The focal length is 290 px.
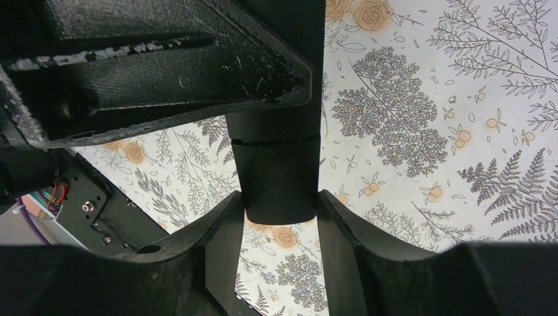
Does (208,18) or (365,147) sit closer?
(208,18)

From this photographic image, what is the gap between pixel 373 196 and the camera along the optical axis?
0.299m

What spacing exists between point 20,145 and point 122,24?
0.043 metres

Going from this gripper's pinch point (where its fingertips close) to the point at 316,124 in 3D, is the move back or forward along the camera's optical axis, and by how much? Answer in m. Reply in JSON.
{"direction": "back", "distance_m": 0.032}

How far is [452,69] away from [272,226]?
0.798 feet

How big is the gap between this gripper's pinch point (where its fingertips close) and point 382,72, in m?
0.181

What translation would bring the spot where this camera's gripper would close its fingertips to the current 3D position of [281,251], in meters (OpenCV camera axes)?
(0.000, 0.091, 0.195)

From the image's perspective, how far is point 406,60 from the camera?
0.257 m

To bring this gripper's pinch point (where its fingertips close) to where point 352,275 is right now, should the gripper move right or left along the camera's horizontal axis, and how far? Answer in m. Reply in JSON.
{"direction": "right", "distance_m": 0.019}

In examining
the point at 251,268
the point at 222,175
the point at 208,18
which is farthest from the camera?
the point at 251,268

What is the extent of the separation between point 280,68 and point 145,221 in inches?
14.16

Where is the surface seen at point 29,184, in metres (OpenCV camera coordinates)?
(-0.308, 0.028, 0.343)

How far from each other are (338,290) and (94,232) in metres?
0.427

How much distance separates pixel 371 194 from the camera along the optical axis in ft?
0.981

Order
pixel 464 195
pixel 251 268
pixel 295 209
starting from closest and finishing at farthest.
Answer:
pixel 295 209, pixel 464 195, pixel 251 268

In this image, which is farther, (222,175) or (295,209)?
(222,175)

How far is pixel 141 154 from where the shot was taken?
352 millimetres

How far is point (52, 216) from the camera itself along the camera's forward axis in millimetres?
419

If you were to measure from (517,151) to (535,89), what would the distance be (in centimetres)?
5.5

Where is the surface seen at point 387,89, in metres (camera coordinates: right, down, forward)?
(0.100, -0.068, 0.268)

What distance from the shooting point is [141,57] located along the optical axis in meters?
0.081

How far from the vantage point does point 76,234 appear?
1.355ft

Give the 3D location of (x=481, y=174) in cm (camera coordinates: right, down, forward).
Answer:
(19.1, 1.3, 26.9)

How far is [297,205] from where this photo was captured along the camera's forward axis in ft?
0.467

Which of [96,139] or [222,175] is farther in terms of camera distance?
[222,175]

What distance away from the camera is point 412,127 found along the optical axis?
0.892 ft

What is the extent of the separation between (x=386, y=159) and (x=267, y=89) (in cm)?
22.4
